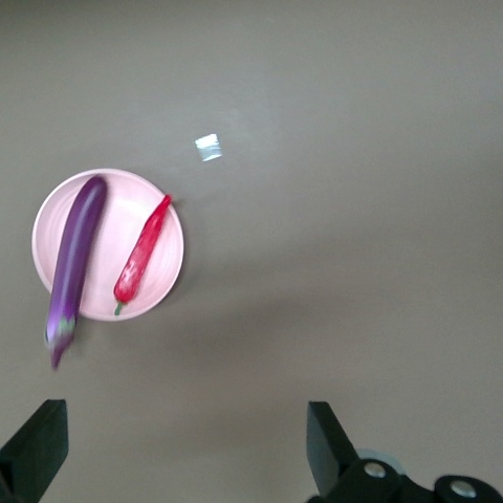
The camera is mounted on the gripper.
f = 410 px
- how far do I still have to push forward to be even with the small pale scrap at (206, 146)
Answer in a sentence.
- The small pale scrap at (206, 146) lies ahead of the gripper tips, along the gripper axis, by 38.2 centimetres.
